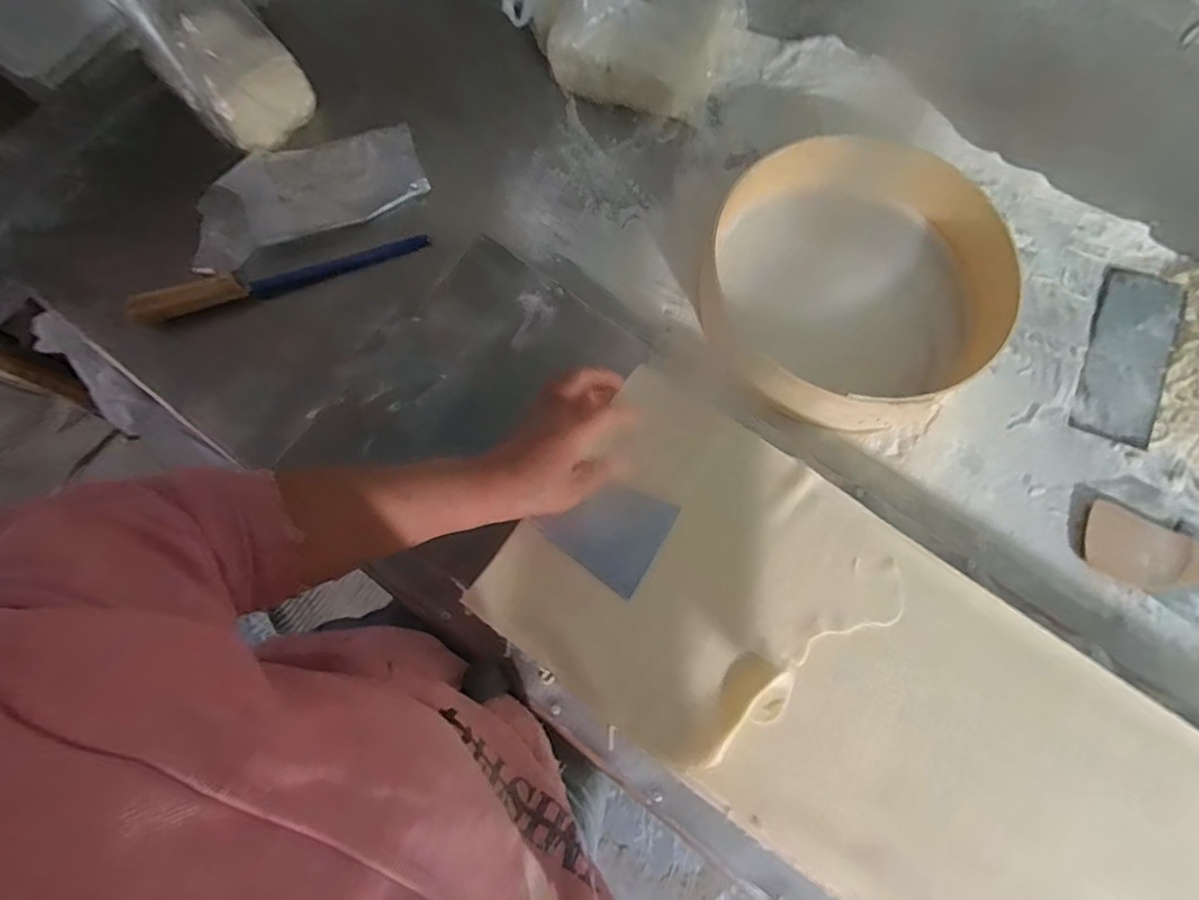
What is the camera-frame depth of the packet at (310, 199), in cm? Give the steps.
Opposite edges: (191, 268), (427, 178)
Real size parallel to the image plane ≈ 28.4 cm
Size in pixels = √((427 − 191)² + (268 − 178)²) = 253 px
Focal length ≈ 550 px
Depth = focal length × real size / size in pixels = 550 × 28.4 / 253 = 61.7 cm
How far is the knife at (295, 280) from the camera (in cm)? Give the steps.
Opposite edges: (128, 313), (430, 244)
Real size parallel to the image plane ≈ 34.1 cm
Size in pixels = √((430 − 128)² + (313 − 244)²) = 310 px
Depth = focal length × real size / size in pixels = 550 × 34.1 / 310 = 60.5 cm
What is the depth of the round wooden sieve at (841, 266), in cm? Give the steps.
Opposite edges: (698, 284), (1022, 284)
Real size parallel to the image plane ≈ 33.3 cm
Size in pixels = 1022 − 698 = 324 px
Depth = focal length × real size / size in pixels = 550 × 33.3 / 324 = 56.5 cm
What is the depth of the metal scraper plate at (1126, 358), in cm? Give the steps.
Opposite edges: (1148, 274), (1106, 438)
Real size parallel to the image plane ≈ 18.0 cm
Size in pixels = √((1148 − 1106)² + (438 − 274)²) = 169 px
Depth = focal length × real size / size in pixels = 550 × 18.0 / 169 = 58.6 cm
